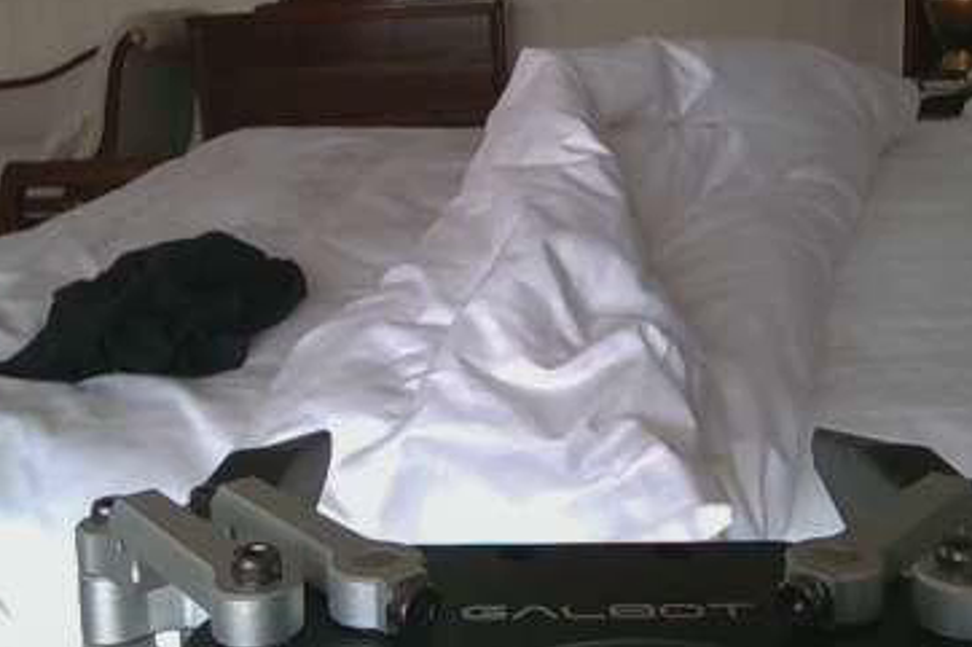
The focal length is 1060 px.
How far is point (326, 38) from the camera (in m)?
3.824
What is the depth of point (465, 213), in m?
0.790
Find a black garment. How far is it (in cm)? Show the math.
Location: (181, 304)
Edges: (31, 341), (304, 283)
Apparent size = √((304 - 31)² + (341 - 283)²) = 279 px
True size ≈ 27.5 cm
Distance = focal length × true size / apparent size = 1060 × 27.5 / 279 = 104.5 cm
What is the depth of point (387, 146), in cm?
209.5
